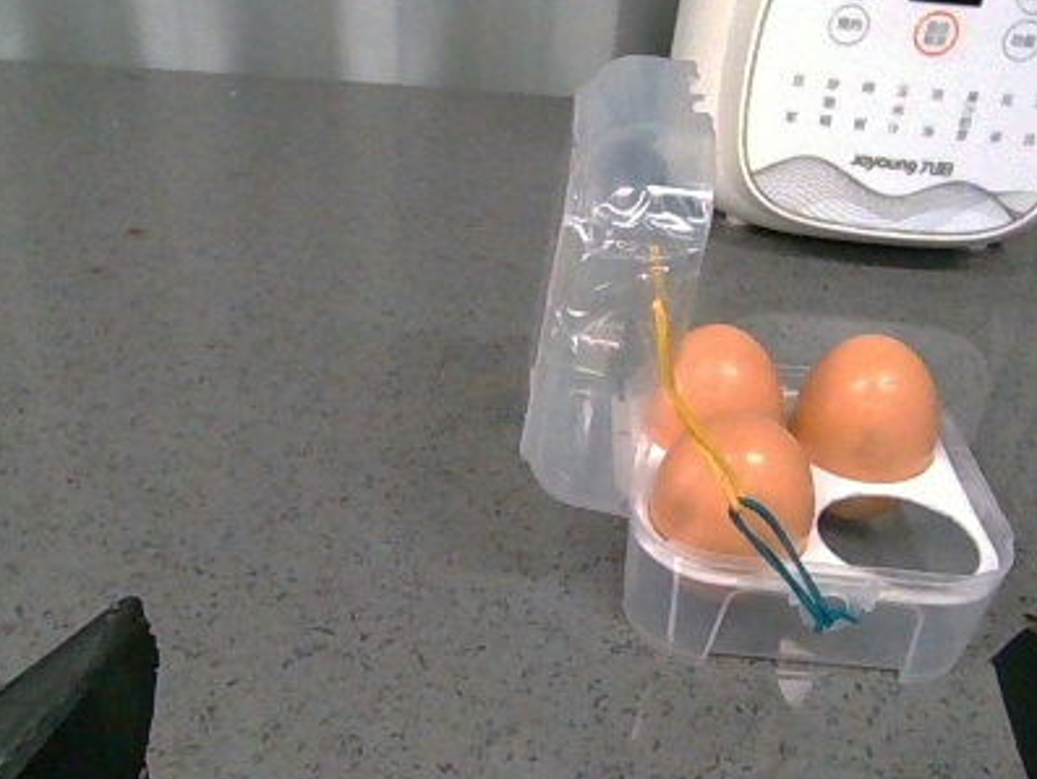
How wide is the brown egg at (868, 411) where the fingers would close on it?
4.1 centimeters
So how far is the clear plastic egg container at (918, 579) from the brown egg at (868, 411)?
5.7 centimeters
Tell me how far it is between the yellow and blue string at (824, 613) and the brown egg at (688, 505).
4.3 centimeters
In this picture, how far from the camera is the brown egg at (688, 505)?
27.5 centimeters
